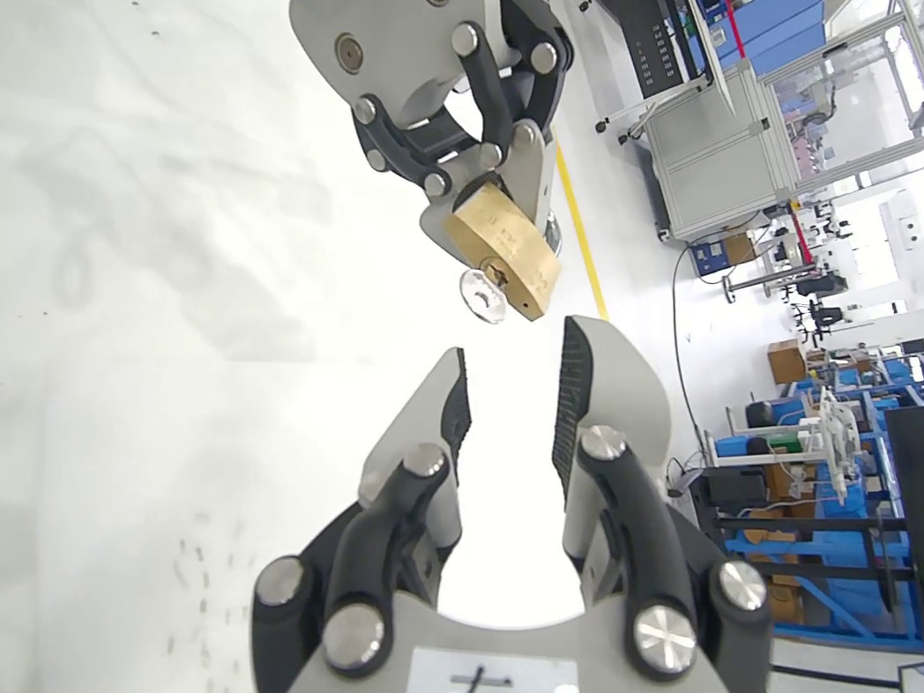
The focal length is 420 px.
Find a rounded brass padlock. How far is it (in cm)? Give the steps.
Location: (504, 248)
Endpoints: (462, 203), (551, 294)
Size in the image = √((551 − 462)² + (294 − 203)²) = 127 px
Actual size ≈ 4.4 cm
Distance = focal length × actual size / size in the image = 420 × 4.4 / 127 = 14.6 cm
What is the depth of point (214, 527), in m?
0.242
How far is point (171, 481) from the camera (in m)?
0.232
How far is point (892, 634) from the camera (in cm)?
212.2
